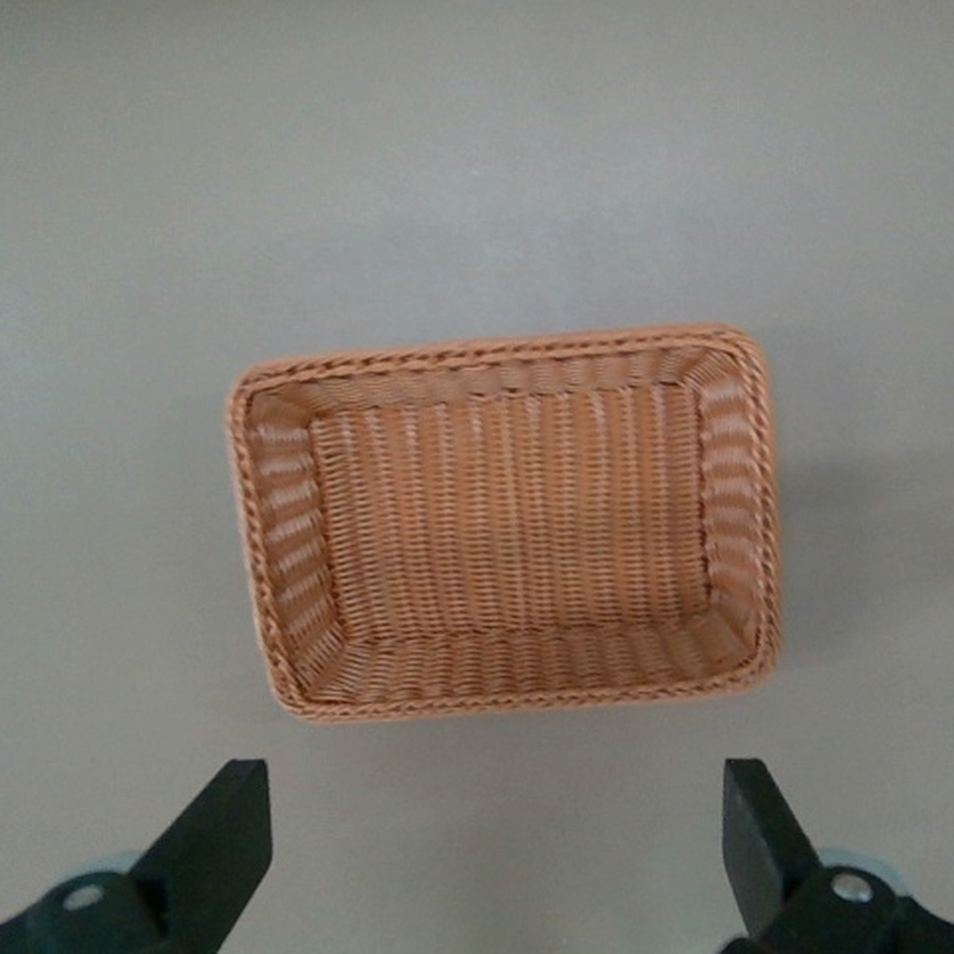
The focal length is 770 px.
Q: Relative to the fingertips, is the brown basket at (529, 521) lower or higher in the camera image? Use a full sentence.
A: In the camera image, the brown basket at (529, 521) appears higher than the fingertips.
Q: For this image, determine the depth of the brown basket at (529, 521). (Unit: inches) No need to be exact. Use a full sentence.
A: The camera sees the brown basket at a depth of 22 in.
